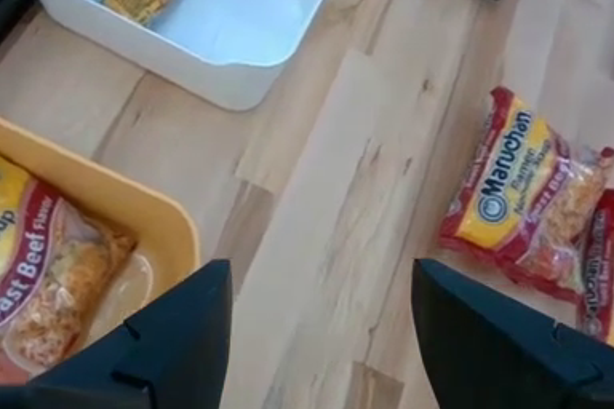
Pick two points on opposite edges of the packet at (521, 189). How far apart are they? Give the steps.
Real size ≈ 10.1 cm
Edges: (470, 169), (589, 216)
Size in the image = √((589 − 470)² + (216 − 169)²) = 128 px
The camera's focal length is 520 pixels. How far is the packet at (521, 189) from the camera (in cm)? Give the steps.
Depth = focal length × real size ÷ size in the image = 520 × 10.1 ÷ 128 = 41.0 cm
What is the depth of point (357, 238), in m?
0.382
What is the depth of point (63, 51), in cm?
37.1
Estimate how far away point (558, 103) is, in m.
0.470
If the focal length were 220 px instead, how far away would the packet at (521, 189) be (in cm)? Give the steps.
Depth = focal length × real size ÷ size in the image = 220 × 10.1 ÷ 128 = 17.4 cm
